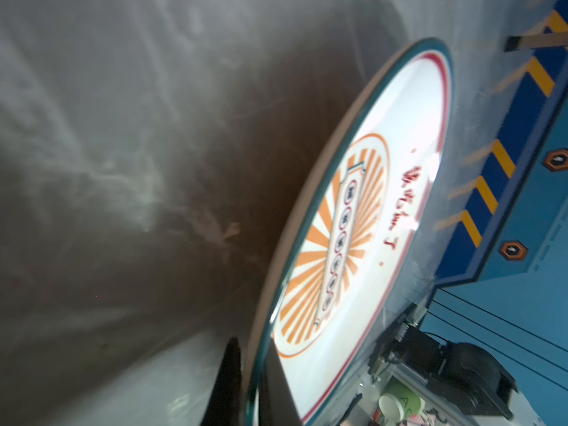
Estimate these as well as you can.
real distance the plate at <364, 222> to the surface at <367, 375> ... 402 mm
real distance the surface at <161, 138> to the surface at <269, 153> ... 42 mm
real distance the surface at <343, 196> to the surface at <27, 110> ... 122 mm
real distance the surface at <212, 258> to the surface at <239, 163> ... 35 mm
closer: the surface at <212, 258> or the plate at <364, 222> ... the surface at <212, 258>
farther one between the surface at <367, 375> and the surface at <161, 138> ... the surface at <367, 375>
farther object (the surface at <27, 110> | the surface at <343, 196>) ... the surface at <343, 196>
